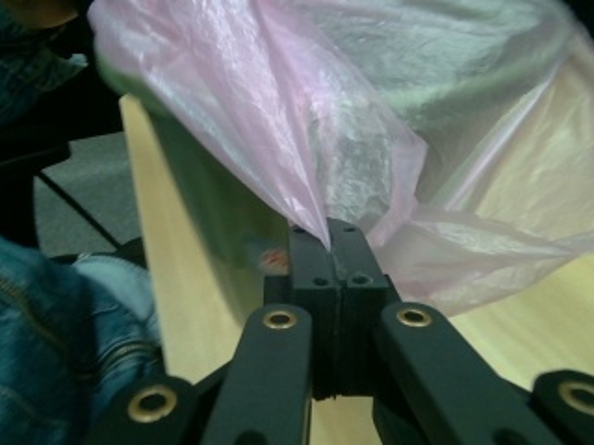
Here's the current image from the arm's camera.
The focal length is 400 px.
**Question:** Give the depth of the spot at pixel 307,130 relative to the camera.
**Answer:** 127 millimeters.

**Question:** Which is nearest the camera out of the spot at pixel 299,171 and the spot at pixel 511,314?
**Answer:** The spot at pixel 299,171.

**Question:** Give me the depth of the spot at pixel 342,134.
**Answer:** 137 millimeters.

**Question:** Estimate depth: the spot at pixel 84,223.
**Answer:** 1337 millimeters.

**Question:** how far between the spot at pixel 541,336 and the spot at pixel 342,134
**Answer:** 239 millimeters.

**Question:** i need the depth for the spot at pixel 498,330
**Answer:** 288 millimeters.

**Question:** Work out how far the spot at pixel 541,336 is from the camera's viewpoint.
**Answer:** 284 millimeters.

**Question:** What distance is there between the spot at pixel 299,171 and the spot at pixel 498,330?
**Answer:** 244 millimeters.

